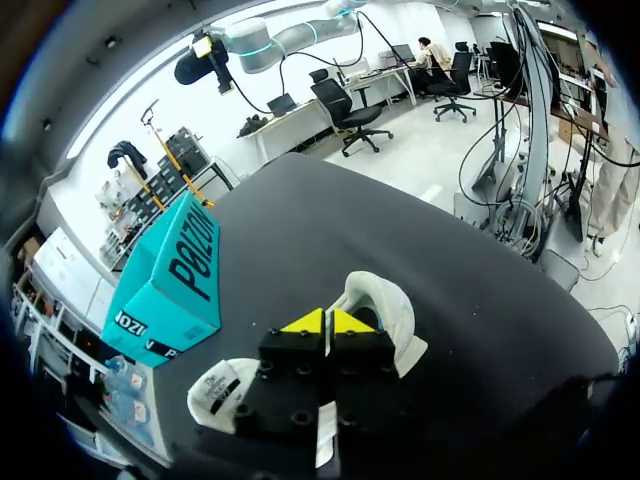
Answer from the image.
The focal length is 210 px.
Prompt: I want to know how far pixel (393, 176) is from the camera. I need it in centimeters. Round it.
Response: It's about 169 centimeters away.

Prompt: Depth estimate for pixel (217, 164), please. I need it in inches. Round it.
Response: 101 inches, roughly.

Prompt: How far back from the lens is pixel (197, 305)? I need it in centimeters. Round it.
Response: Estimated at 30 centimeters.

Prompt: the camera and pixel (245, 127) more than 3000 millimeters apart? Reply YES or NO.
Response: NO.

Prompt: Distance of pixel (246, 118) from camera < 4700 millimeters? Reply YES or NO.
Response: YES.

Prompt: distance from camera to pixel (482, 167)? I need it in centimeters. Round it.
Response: The camera is 83 centimeters from pixel (482, 167).

